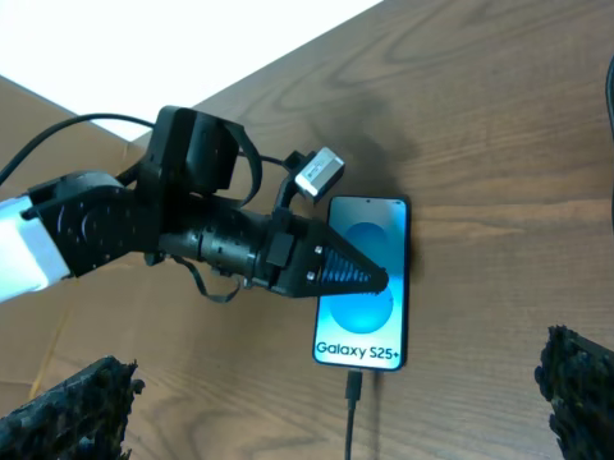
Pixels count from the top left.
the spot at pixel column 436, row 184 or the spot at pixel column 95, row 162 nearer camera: spot at pixel column 436, row 184
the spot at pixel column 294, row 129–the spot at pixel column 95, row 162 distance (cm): 65.1
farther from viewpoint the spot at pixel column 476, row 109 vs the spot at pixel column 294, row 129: spot at pixel column 294, row 129
